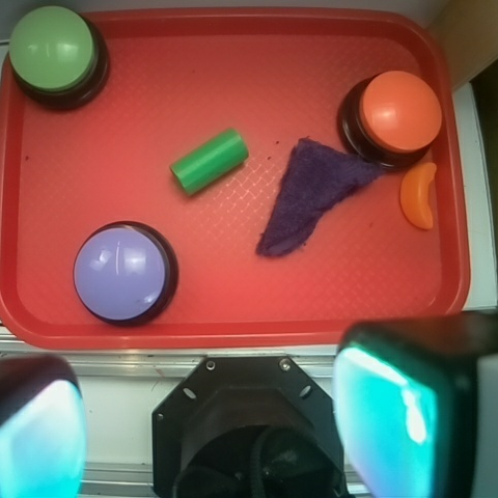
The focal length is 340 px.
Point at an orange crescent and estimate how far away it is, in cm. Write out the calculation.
Position in the image: (417, 194)
Endpoints: (415, 226), (419, 164)
Apparent span = sqrt((419 - 415)**2 + (226 - 164)**2) = 62 px
True span ~ 6.2 cm
Depth = focal length * true span / apparent span = 340 * 6.2 / 62 = 34.0 cm
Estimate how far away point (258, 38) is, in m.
0.337
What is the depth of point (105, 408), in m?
0.310
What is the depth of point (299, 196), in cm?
30.8
